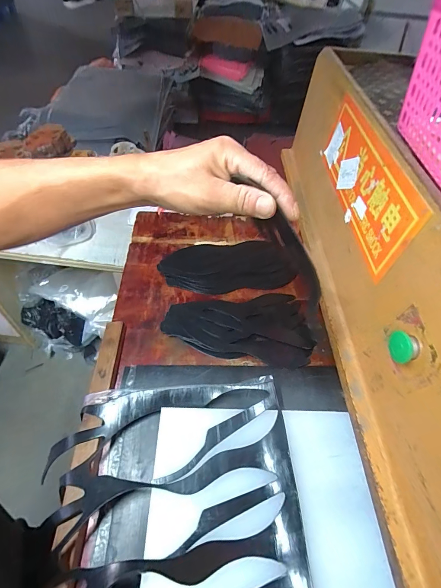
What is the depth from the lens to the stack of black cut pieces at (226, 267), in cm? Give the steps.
Edges: (159, 272), (292, 264)
Actual size across the view ≈ 31.5 cm
Size in pixels = √((292 − 159)² + (272 − 264)²) = 133 px
Focal length ≈ 310 px
Depth = focal length × actual size / size in pixels = 310 × 31.5 / 133 = 73.4 cm
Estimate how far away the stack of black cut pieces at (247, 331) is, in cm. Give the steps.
Edges: (164, 318), (315, 343)
Actual size across the view ≈ 31.3 cm
Size in pixels = √((315 − 164)² + (343 − 318)²) = 153 px
Depth = focal length × actual size / size in pixels = 310 × 31.3 / 153 = 63.4 cm
